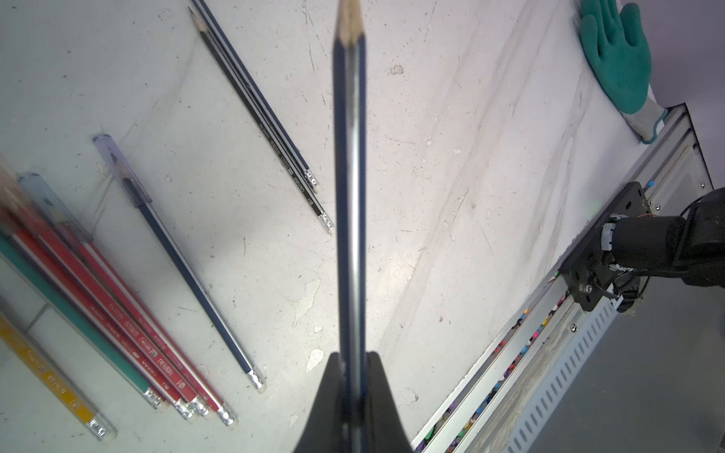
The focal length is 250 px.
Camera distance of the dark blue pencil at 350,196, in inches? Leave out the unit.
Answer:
2.6
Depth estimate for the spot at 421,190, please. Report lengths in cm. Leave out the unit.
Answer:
25.4
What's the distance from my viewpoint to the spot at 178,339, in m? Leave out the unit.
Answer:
0.181
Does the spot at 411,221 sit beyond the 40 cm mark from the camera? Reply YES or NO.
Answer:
NO.
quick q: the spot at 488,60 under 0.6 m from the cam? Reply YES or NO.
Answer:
YES.
